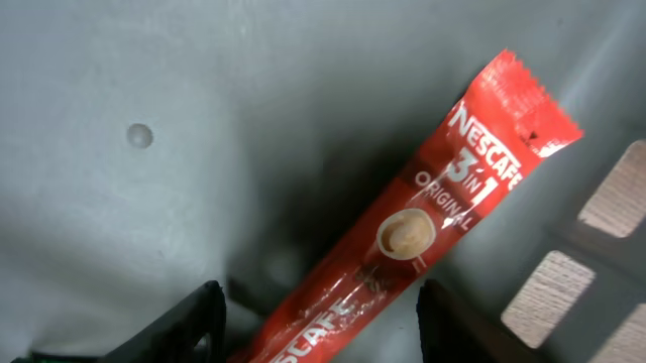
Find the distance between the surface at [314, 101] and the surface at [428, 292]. approximately 63 mm
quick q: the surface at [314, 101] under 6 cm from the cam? nope
